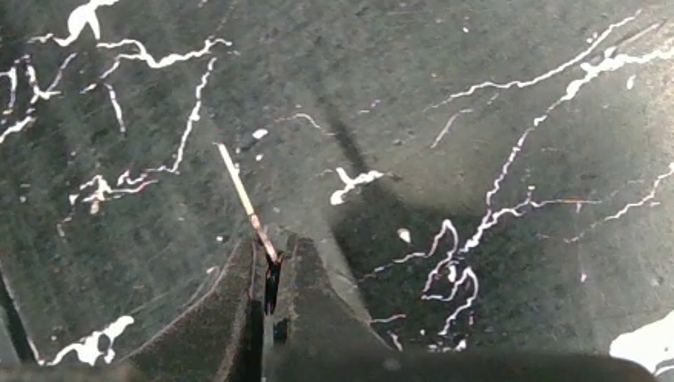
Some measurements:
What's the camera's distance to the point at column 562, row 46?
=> 16 centimeters
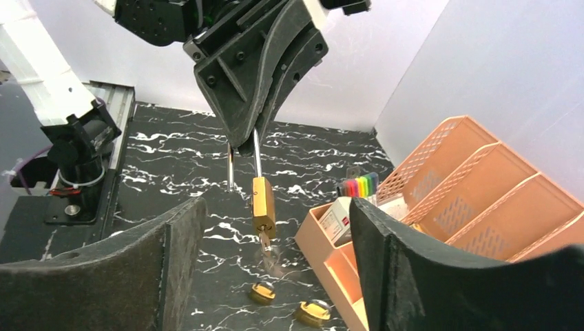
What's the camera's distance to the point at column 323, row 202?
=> 68 centimeters
